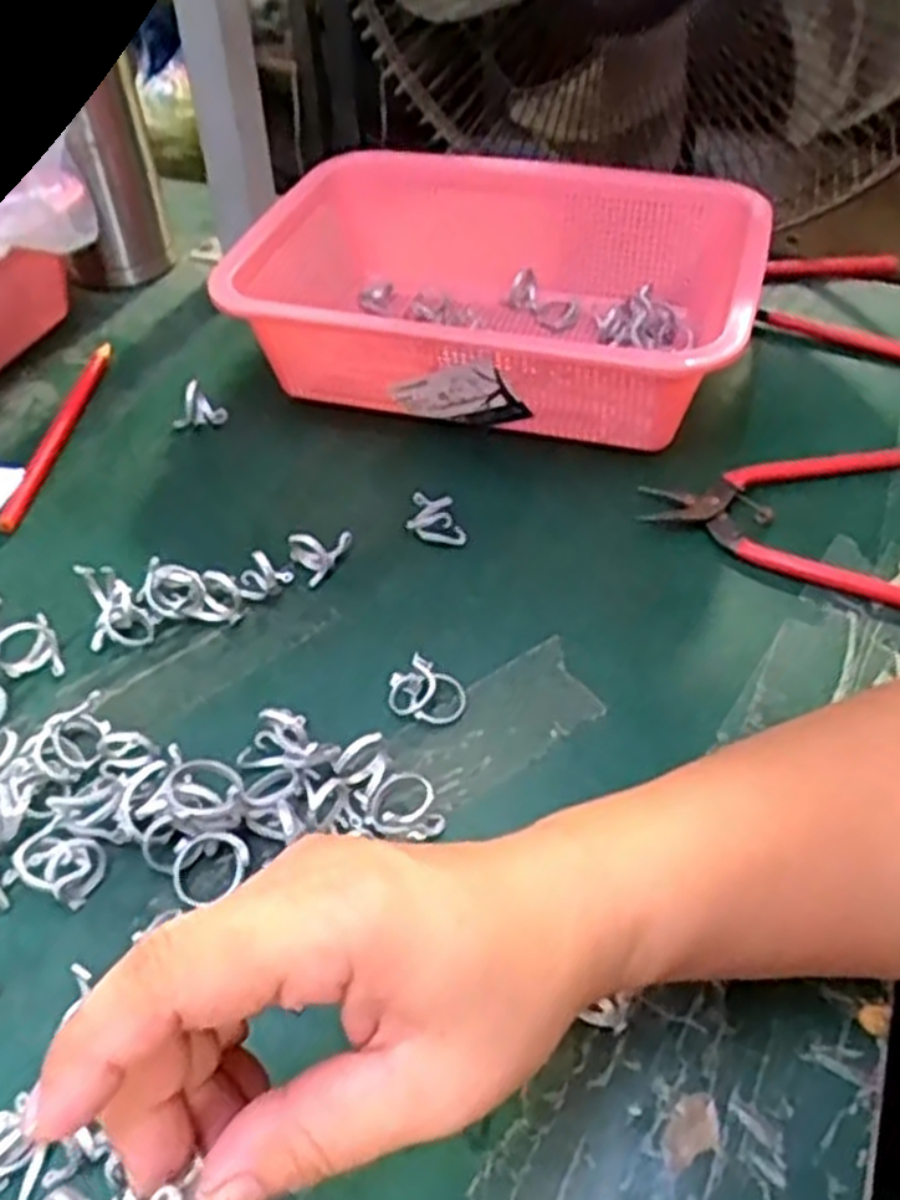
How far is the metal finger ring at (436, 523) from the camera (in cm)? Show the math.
Edges: (405, 528), (463, 528)
Real span: about 2.7 cm
Span in the image = 463 - 405 = 58 px
Focal length: about 960 px
Depth = focal length * real span / span in the image = 960 * 2.7 / 58 = 44.7 cm
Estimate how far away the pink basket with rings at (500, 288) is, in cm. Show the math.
Edges: (220, 259), (752, 334)
Real span: about 29.2 cm
Span in the image = sqrt((752 - 220)^2 + (334 - 259)^2) = 537 px
Depth = focal length * real span / span in the image = 960 * 29.2 / 537 = 52.2 cm
